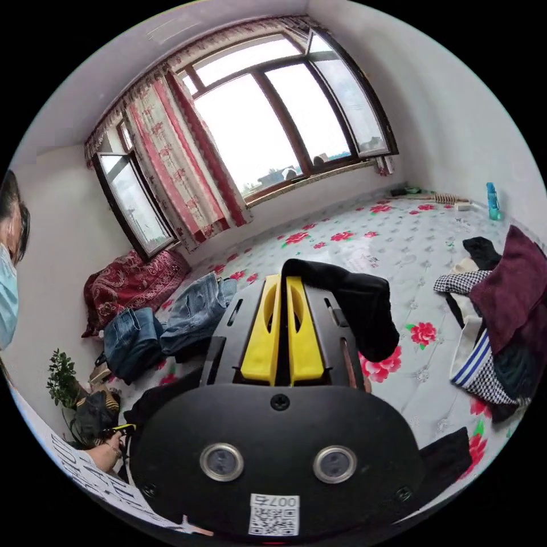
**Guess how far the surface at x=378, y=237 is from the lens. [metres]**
roughly 0.794 m

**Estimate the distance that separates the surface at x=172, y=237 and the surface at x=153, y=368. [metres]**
roughly 1.687 m

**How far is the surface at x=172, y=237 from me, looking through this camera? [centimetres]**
roughly 179.8 cm

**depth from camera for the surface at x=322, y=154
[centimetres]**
roughly 143.5 cm

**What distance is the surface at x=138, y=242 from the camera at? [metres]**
roughly 1.280 m

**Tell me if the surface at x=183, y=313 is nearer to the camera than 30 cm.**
no

